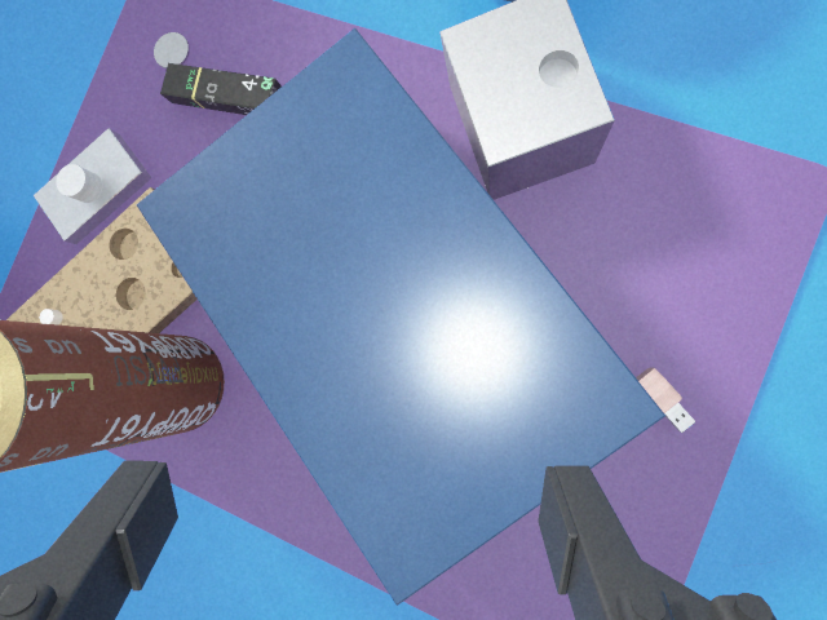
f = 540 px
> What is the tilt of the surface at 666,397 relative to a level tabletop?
1°
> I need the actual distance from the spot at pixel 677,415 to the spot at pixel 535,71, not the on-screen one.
0.168 m
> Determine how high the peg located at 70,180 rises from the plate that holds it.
0.013 m
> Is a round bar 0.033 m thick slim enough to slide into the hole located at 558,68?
nope
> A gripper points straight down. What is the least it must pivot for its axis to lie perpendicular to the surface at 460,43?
0°
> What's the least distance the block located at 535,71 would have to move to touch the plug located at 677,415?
0.106 m
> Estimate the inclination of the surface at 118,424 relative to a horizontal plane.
90°
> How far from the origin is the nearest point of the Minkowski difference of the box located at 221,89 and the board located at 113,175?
0.037 m
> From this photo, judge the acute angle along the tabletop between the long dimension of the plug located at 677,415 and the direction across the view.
50°
